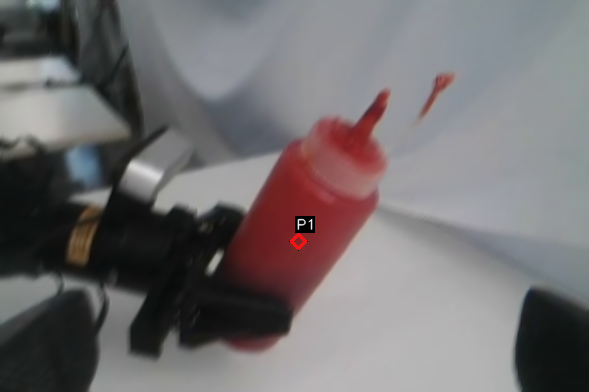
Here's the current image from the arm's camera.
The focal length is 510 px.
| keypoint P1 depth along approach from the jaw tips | 0.183m |
